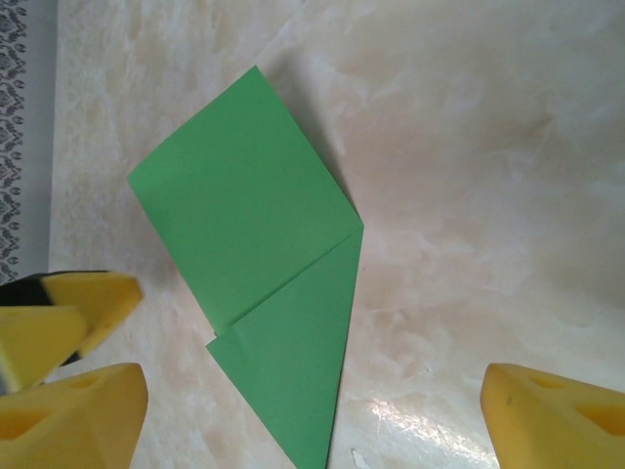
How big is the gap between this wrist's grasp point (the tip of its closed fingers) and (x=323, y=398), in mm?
99

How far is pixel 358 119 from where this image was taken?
0.177 metres

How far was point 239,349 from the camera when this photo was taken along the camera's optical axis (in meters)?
0.188

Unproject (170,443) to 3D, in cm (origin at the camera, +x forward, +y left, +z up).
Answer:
(31.0, 11.6, -16.6)

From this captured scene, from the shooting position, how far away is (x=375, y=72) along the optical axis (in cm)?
17.0

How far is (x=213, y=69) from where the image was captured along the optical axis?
10.58 inches

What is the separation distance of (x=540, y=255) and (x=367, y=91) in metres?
0.100

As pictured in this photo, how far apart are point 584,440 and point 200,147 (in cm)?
19.0

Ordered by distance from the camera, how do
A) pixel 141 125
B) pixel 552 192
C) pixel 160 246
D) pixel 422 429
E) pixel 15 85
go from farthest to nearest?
1. pixel 15 85
2. pixel 141 125
3. pixel 160 246
4. pixel 422 429
5. pixel 552 192

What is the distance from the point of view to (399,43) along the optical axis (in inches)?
6.36

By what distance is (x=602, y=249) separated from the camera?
0.112 m

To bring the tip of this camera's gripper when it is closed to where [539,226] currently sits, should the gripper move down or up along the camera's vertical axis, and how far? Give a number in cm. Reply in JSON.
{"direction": "up", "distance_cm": 3.9}

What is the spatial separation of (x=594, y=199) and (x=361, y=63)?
111mm

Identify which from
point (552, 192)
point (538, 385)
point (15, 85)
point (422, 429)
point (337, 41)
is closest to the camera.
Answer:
point (538, 385)

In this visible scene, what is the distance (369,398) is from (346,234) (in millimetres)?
74

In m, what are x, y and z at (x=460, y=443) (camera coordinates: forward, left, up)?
(0.141, -0.055, -0.076)

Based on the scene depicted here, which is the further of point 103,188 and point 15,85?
point 15,85

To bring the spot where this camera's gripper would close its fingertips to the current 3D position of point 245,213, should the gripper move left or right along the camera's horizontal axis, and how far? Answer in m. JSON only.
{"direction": "left", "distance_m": 0.034}

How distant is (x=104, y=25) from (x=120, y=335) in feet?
1.166

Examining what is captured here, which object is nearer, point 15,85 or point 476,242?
point 476,242

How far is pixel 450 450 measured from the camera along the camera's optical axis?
0.471 ft

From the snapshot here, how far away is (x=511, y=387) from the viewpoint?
0.082 meters

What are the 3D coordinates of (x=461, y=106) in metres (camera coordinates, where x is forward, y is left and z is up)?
(0.142, -0.055, 0.049)

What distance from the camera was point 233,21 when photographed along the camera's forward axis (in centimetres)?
25.1

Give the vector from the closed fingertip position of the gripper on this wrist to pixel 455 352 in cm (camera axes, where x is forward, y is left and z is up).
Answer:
(5.0, -5.3, -0.7)

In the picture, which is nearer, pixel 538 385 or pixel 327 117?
pixel 538 385

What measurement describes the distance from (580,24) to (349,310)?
13.3 cm
